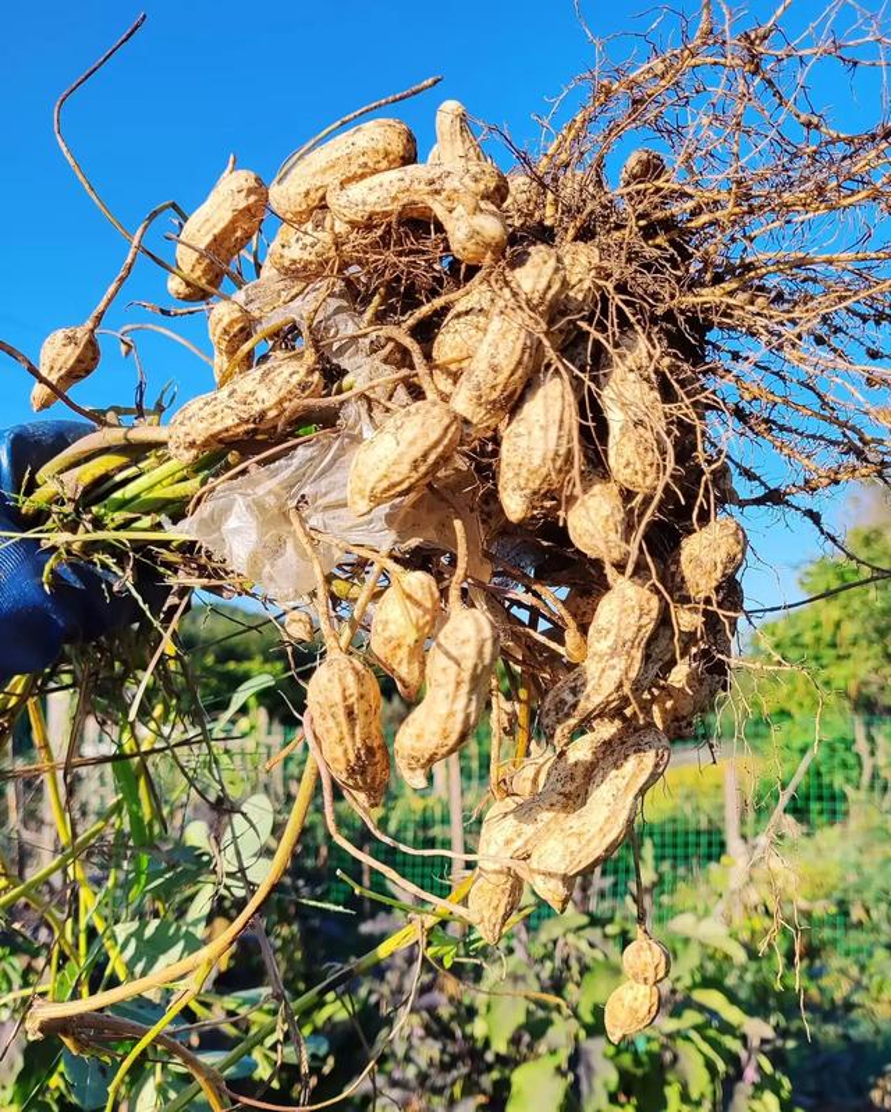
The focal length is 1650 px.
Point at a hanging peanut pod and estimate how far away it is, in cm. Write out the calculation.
Pixel: (510, 340)
Edge pixels: (474, 426), (552, 248)
Apparent span = √((552 − 474)² + (426 − 248)²) = 194 px
Physical span ≈ 4.2 cm
Depth = focal length × physical span / apparent span = 1650 × 4.2 / 194 = 35.7 cm
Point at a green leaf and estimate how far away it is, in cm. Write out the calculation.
Pixel: (153, 942)
Edge pixels: (119, 945), (199, 940)
Apparent span = √((199 − 119)² + (945 − 940)²) = 80 px
Physical span ≈ 2.7 cm
Depth = focal length × physical span / apparent span = 1650 × 2.7 / 80 = 55.7 cm
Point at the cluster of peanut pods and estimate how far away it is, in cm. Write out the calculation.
Pixel: (508, 464)
Edge pixels: (355, 130), (655, 1006)
Apparent span = √((655 − 355)² + (1006 − 130)²) = 926 px
Physical span ≈ 21.3 cm
Depth = focal length × physical span / apparent span = 1650 × 21.3 / 926 = 38.0 cm
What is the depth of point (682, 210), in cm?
39.3
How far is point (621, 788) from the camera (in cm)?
36.6
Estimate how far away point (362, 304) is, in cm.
40.3
